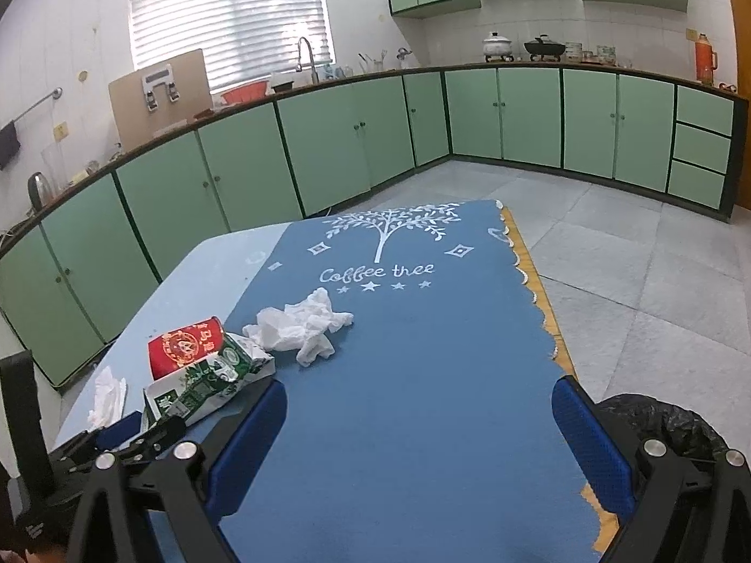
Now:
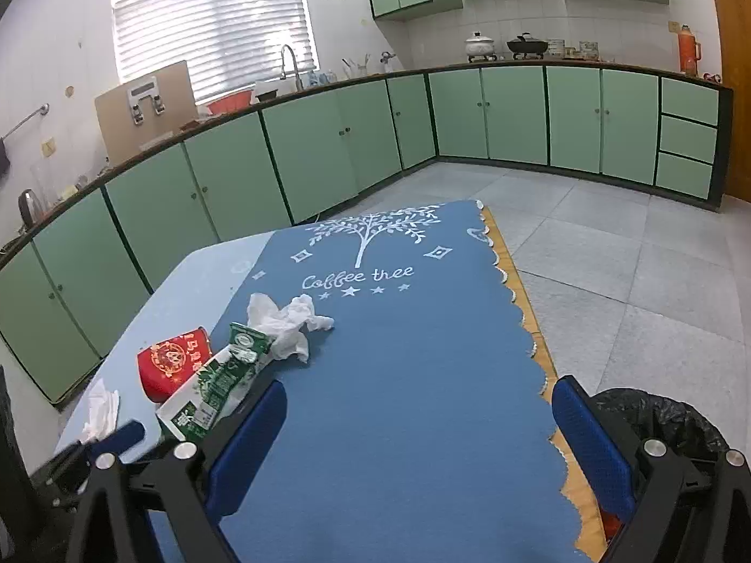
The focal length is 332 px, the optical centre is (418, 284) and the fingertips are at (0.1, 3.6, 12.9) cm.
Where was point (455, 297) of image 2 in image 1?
[476, 297]
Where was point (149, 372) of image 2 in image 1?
[160, 361]
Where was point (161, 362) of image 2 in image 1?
[172, 351]
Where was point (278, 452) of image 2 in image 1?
[281, 451]
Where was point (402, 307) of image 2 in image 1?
[421, 304]
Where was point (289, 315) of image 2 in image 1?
[305, 309]
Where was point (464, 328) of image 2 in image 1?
[486, 327]
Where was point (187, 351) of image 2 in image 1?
[200, 341]
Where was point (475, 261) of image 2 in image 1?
[495, 261]
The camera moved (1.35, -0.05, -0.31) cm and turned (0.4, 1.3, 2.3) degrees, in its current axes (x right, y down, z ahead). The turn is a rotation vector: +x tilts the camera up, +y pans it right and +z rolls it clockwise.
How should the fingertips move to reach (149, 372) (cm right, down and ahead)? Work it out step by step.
In image 1: (160, 361)
Lens distortion: too large to triangulate
Depth by eye ≈ 21.7 cm
Right of the camera ≈ -24.3 cm
Down from the camera ≈ 7.9 cm
Offset = (right, down, depth) − fingertips = (-24.3, 7.9, 21.7) − (0.1, 3.6, 12.9) = (-24.4, 4.3, 8.8) cm
Between the fingers? no
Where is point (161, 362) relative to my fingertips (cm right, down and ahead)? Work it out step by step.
In image 1: (172, 351)
Lens distortion: too large to triangulate
Depth by eye ≈ 23.4 cm
Right of the camera ≈ -24.1 cm
Down from the camera ≈ 7.3 cm
Offset = (right, down, depth) − fingertips = (-24.1, 7.3, 23.4) − (0.1, 3.6, 12.9) = (-24.2, 3.7, 10.5) cm
Between the fingers? no
